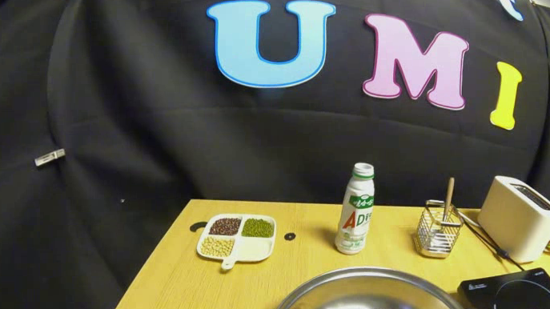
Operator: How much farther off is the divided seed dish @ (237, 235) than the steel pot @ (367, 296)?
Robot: 19.6 cm
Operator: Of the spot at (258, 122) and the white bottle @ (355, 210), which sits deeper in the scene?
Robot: the spot at (258, 122)
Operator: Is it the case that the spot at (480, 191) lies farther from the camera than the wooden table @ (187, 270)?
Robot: yes
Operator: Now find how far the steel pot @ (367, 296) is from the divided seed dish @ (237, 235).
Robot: 29.7 cm
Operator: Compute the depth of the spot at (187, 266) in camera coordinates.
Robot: 42.6 cm
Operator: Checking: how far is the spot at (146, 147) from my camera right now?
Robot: 69.6 cm
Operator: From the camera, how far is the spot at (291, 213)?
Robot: 63.5 cm
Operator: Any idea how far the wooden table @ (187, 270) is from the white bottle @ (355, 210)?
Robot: 34.2 cm
